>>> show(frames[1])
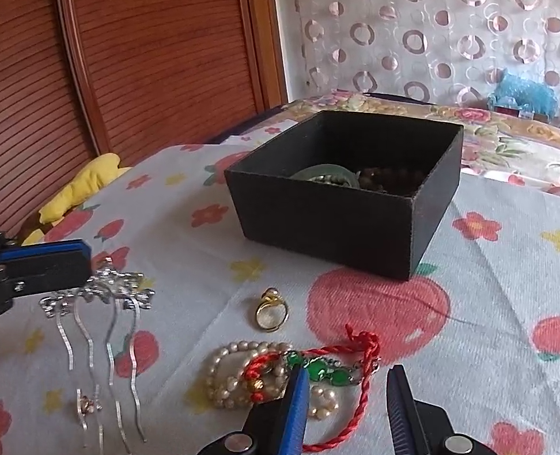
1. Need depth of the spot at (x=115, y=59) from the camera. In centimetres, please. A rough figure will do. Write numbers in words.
Eighty-five centimetres.
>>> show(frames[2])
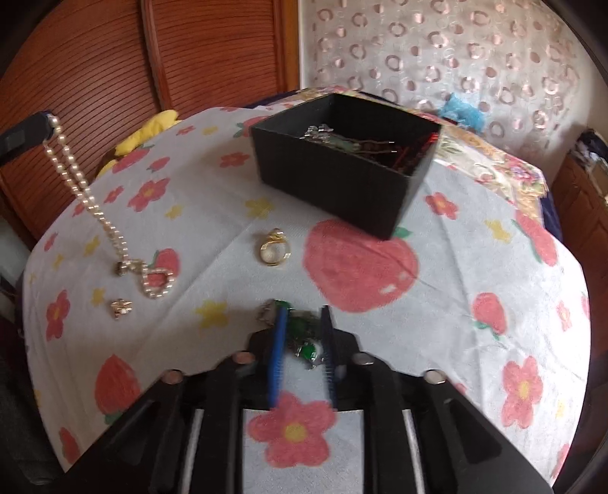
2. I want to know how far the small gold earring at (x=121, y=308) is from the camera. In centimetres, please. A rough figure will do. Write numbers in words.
Thirteen centimetres.
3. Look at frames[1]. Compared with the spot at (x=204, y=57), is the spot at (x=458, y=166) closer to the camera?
Yep.
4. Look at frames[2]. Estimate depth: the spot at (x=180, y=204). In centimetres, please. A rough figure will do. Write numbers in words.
Twenty centimetres.
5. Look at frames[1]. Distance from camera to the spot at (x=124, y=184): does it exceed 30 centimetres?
Yep.
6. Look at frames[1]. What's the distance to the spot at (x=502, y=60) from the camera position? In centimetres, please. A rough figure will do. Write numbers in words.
One hundred fifty-one centimetres.
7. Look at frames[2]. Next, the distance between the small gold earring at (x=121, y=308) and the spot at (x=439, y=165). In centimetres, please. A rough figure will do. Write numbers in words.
Thirty-four centimetres.
